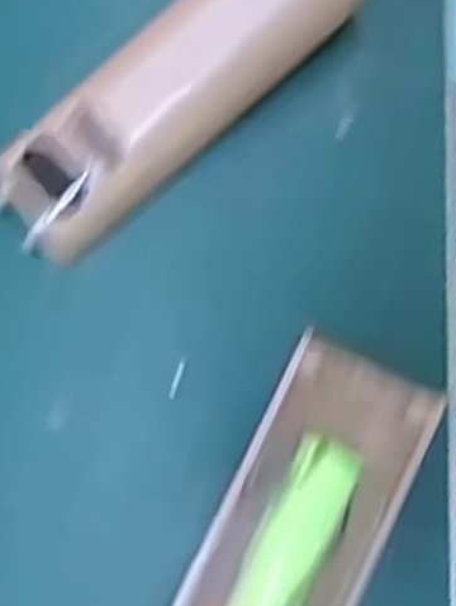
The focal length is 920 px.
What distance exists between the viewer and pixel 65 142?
23.2 centimetres

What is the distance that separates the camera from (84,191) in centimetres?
22.9

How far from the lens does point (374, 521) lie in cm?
19.7

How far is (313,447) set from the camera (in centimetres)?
19.9

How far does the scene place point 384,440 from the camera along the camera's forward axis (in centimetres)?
20.7

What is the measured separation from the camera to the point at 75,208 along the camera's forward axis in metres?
0.228
